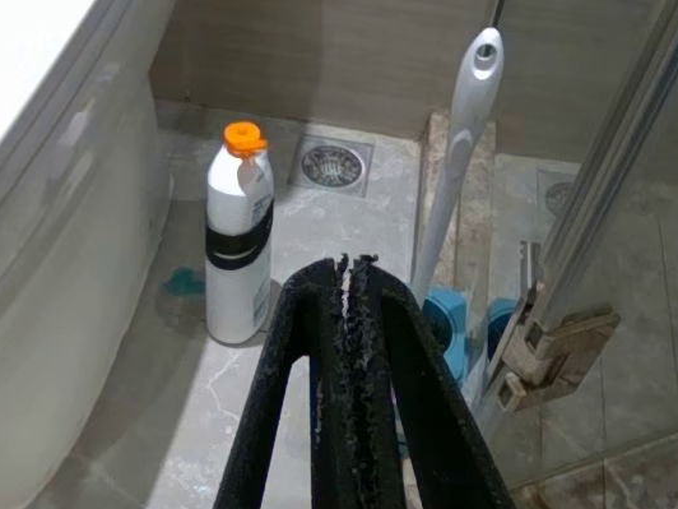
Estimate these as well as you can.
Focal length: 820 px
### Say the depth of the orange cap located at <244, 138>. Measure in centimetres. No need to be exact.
69 centimetres

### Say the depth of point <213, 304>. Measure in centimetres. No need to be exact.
81 centimetres

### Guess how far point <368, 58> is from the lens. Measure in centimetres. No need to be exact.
101 centimetres

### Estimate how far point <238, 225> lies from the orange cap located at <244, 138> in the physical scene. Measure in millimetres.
82 millimetres

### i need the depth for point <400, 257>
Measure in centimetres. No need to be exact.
96 centimetres

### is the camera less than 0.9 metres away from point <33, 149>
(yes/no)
yes

